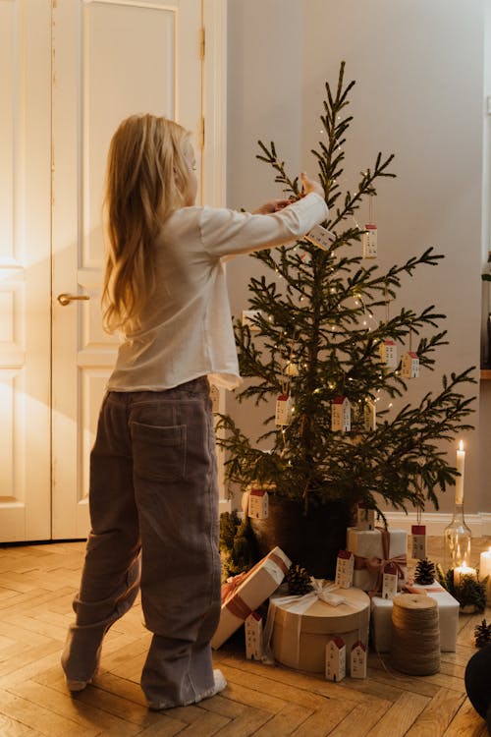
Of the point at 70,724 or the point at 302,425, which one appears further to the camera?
the point at 302,425

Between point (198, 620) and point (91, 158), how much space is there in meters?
2.22

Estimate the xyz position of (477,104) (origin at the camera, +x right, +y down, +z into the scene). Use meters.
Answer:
(1.08, -1.22, 3.53)

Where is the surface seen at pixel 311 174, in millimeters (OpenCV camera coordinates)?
(311, -910, 3570)

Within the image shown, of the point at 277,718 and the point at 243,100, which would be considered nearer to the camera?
the point at 277,718

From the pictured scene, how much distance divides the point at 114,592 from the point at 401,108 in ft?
8.56

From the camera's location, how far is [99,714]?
1838 mm

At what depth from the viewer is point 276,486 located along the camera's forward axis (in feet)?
7.87

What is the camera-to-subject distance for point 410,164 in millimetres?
3566

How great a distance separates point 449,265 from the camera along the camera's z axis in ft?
11.7

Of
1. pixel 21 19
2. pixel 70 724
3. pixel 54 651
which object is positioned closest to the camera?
pixel 70 724

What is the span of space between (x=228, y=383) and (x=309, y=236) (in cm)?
48

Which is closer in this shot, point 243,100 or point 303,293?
point 303,293

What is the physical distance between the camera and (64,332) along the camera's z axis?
11.0 feet

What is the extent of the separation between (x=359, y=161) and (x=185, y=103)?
2.79 ft

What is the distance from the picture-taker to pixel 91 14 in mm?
3320

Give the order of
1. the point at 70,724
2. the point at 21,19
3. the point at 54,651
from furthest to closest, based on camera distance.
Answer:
the point at 21,19, the point at 54,651, the point at 70,724

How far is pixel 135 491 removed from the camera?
6.18ft

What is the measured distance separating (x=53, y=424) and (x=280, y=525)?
1.39 meters

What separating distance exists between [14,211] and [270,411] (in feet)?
4.76

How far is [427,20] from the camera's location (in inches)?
139

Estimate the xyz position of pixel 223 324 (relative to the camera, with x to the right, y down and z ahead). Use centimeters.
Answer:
(-5, -11, 189)

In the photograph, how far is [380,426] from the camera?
7.84 ft
